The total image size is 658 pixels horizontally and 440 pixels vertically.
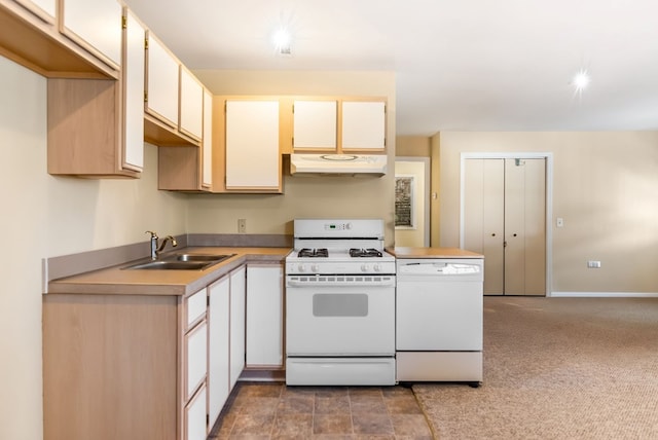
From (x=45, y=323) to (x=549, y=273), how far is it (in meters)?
5.84

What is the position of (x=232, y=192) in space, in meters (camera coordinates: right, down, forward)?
(-0.78, -0.22, 3.03)

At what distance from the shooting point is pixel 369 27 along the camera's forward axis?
2.46m

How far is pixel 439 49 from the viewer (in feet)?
9.23

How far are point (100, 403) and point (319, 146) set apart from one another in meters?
2.11

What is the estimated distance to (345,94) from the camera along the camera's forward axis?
10.6ft

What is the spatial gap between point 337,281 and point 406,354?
71cm

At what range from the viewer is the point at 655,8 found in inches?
87.4

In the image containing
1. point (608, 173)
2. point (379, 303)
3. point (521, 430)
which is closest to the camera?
point (521, 430)

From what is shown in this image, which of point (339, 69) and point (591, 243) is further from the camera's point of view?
point (591, 243)

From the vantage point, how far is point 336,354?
2.56 metres

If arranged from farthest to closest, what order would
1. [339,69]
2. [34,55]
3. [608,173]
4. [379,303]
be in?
[608,173] > [339,69] > [379,303] > [34,55]

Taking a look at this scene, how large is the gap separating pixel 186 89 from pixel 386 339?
2115 millimetres

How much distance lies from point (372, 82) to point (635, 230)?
15.6 feet

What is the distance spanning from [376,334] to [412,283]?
0.43 meters

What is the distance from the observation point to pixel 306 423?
2188mm

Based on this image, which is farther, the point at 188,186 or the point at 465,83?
the point at 465,83

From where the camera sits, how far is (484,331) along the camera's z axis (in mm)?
3865

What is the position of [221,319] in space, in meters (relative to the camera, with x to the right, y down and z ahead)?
(-0.61, 0.56, 2.12)

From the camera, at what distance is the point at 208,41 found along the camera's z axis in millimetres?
2699

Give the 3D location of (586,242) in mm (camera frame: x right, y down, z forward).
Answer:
(3730, 320, 5402)

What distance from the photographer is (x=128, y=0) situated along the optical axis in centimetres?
219

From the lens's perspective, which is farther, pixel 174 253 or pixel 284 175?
pixel 284 175
